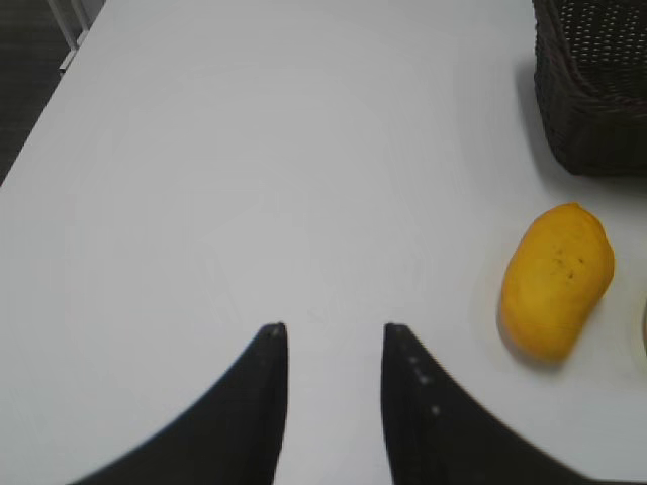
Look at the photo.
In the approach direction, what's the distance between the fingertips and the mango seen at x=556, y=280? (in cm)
19.2 cm
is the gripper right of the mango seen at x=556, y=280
No
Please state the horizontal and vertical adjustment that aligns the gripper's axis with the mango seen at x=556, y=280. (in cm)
Right 14.7 cm; down 7.3 cm
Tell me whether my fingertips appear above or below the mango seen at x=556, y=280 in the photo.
Below
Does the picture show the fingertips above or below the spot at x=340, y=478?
Above
